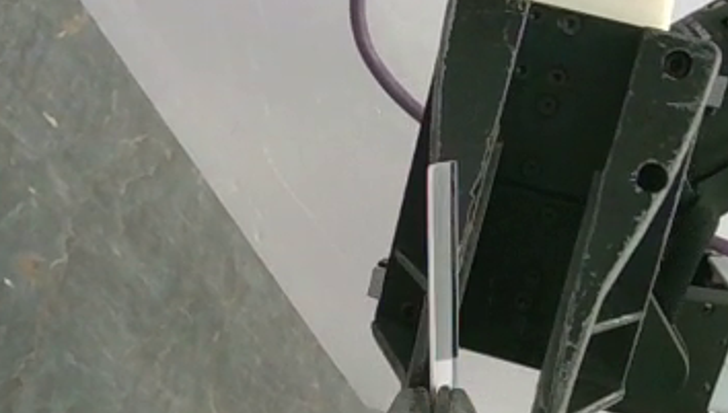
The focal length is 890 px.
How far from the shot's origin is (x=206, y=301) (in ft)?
1.88

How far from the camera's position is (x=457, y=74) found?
0.24 metres

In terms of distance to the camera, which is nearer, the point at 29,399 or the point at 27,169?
the point at 29,399

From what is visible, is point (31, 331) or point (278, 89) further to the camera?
point (278, 89)

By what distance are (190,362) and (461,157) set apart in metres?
0.32

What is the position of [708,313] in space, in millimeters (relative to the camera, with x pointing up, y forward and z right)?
(-41, 336, 135)

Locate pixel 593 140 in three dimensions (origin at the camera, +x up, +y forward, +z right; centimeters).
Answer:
(1.8, 24.8, 6.4)

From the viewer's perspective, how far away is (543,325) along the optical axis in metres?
0.26

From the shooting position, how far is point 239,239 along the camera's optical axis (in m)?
0.68

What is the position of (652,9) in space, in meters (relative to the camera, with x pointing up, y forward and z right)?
(0.057, 0.257, 0.084)

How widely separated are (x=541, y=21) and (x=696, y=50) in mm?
42

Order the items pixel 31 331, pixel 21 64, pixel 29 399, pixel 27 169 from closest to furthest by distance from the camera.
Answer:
pixel 29 399 → pixel 31 331 → pixel 27 169 → pixel 21 64

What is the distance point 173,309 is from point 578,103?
1.117 feet

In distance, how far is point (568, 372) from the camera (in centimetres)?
18.6

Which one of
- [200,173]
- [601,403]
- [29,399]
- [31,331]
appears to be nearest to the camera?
[601,403]

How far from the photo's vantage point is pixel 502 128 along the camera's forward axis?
252 millimetres

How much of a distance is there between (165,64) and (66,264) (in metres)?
0.28

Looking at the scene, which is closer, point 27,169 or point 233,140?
point 27,169

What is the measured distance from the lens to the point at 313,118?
0.70m

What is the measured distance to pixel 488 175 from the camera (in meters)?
0.23

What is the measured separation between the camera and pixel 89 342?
1.435 feet

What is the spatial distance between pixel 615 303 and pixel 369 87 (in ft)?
1.54

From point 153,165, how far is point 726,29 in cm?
40.4
